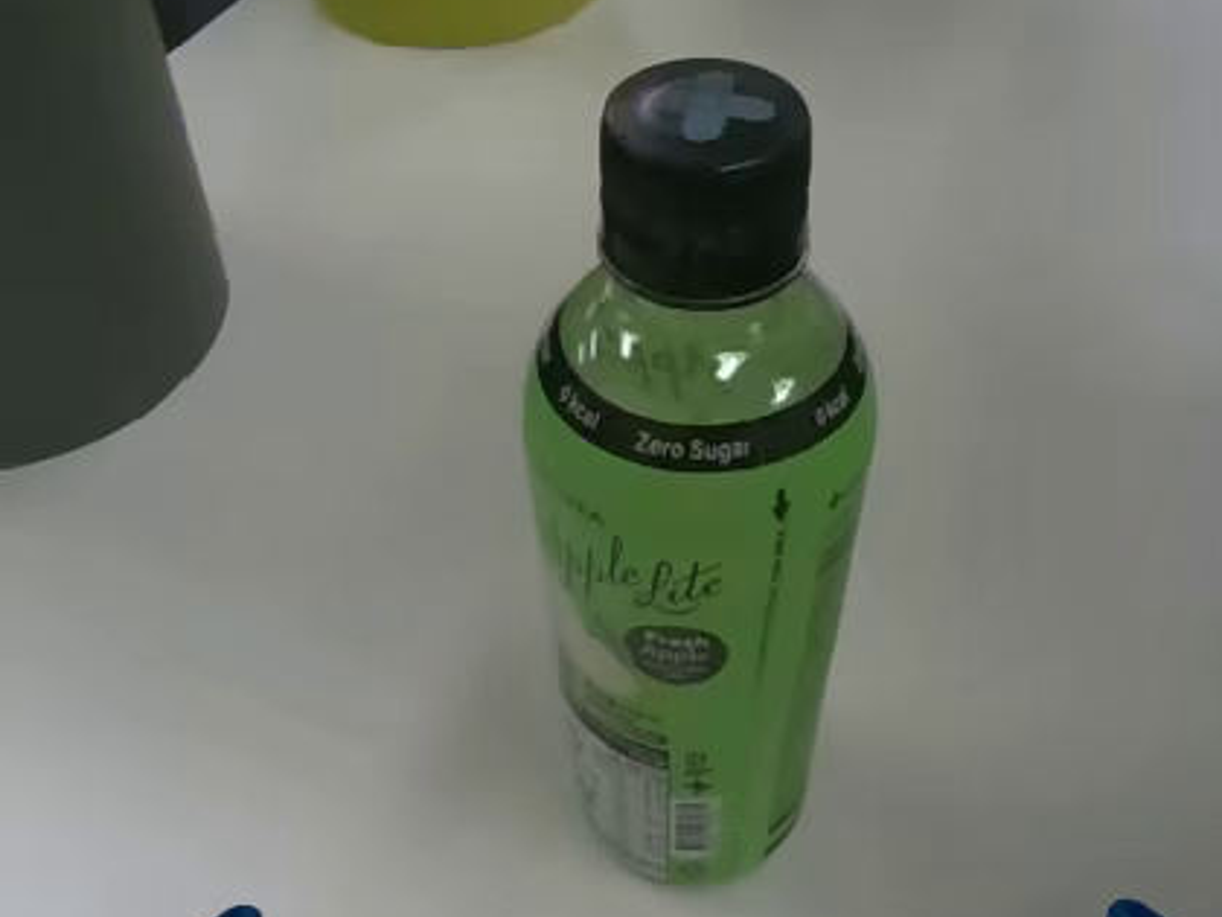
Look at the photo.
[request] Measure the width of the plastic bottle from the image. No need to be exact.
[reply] 6 centimetres
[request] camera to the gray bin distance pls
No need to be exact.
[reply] 33 centimetres
